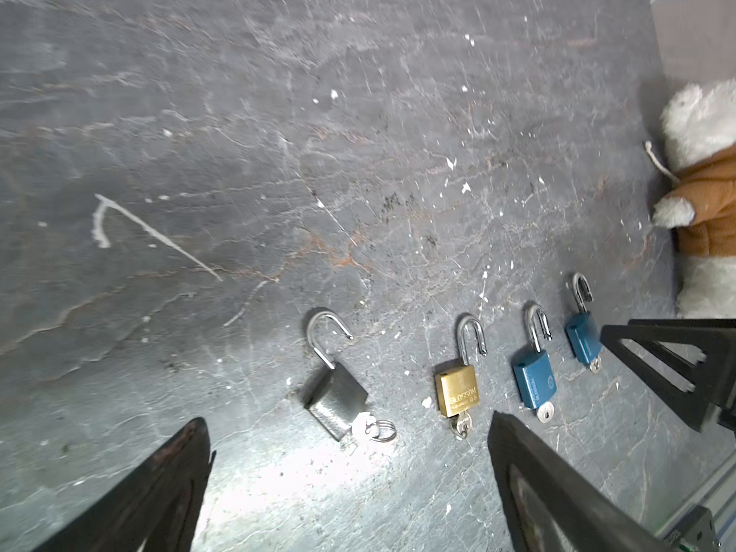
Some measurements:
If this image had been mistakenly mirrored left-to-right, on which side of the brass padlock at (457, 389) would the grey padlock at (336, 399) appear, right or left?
Right.
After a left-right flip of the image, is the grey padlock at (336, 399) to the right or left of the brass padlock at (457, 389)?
Right.
